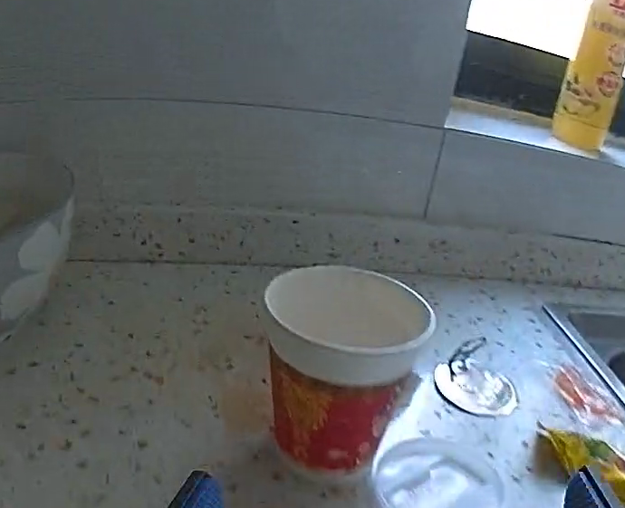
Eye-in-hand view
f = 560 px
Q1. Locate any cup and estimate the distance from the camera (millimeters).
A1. <341, 380>, 217 mm

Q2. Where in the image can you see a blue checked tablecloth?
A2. I don't see any blue checked tablecloth in this image.

